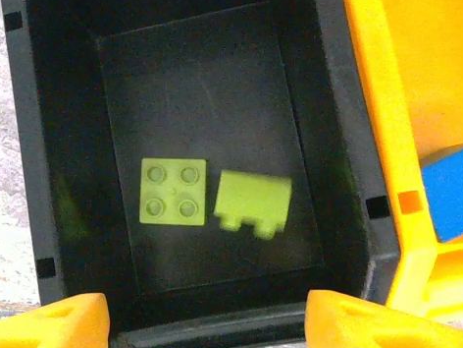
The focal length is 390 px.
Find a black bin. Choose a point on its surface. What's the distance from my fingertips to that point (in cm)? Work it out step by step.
Where the fingertips would meet: pixel (204, 313), depth ≈ 9.3 cm
Black bin: pixel (162, 44), depth ≈ 21.0 cm
Forward = object depth - fingertip depth = 21.0 - 9.3 = 11.7 cm
Right of the fingertips ≈ -2.1 cm
Down from the fingertips ≈ -10.3 cm
Distance = √(forward² + right² + down²) = √(11.7² + (-2.1)² + (-10.3)²) = 15.7 cm
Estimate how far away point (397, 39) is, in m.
0.196
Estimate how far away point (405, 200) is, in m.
0.120
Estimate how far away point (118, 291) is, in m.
0.177
